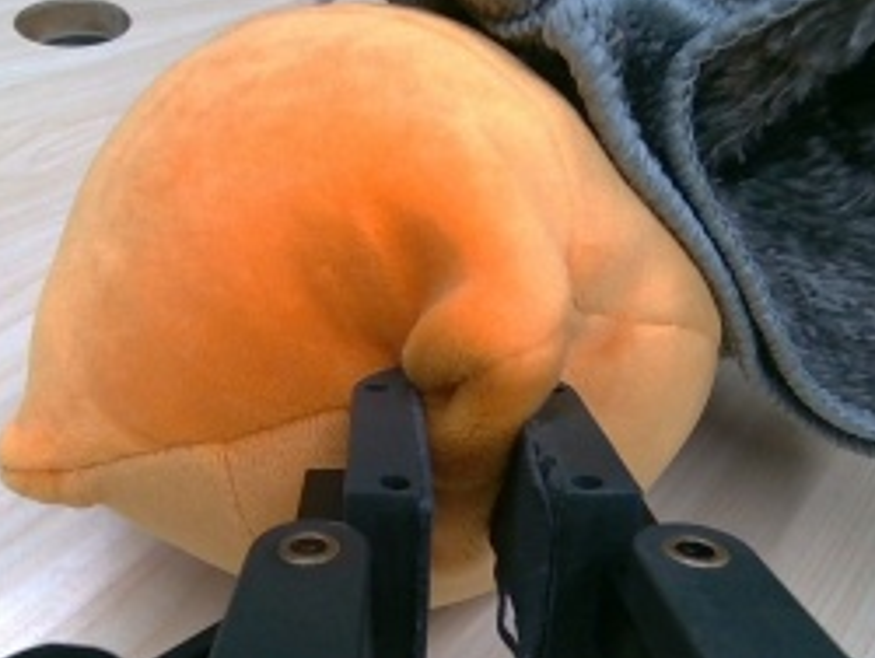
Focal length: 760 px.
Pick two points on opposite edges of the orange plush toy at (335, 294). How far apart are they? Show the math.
Real span ≈ 10.6 cm
Endpoints: (79, 199), (692, 428)
Apparent span = √((692 − 79)² + (428 − 199)²) = 654 px
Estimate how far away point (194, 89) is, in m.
0.101
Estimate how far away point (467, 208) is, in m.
0.089
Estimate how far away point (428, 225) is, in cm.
9.1
